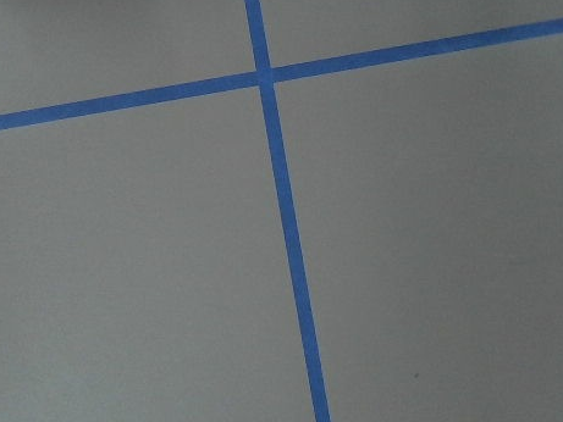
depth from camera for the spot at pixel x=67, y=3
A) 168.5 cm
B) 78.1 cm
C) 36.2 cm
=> C)
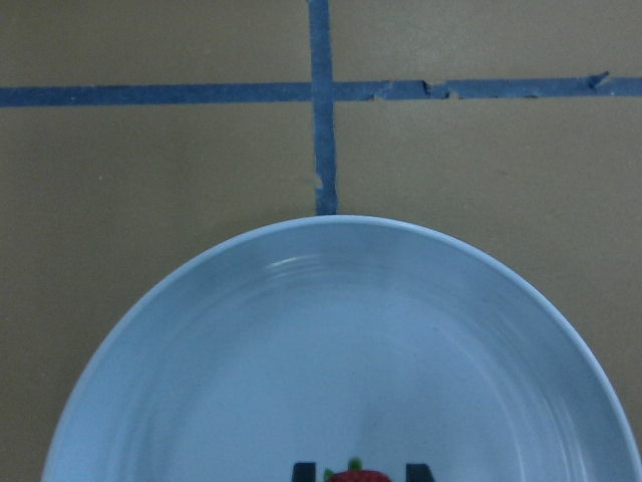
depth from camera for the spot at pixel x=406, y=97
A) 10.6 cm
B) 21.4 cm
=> B)
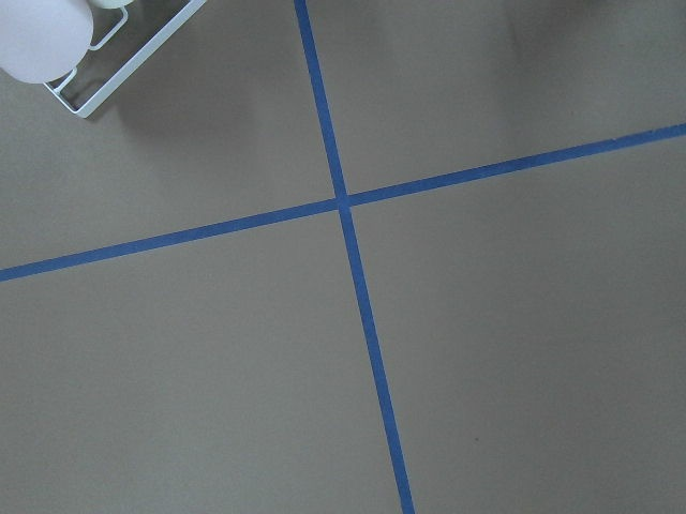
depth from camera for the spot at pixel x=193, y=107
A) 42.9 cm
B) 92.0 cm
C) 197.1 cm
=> A)
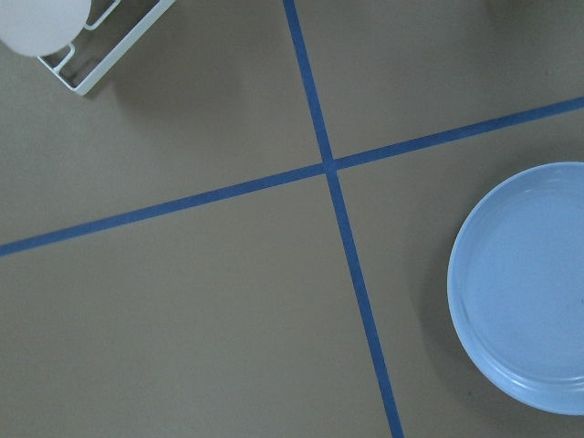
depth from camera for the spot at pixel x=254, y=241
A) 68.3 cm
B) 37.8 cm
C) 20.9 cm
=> B)
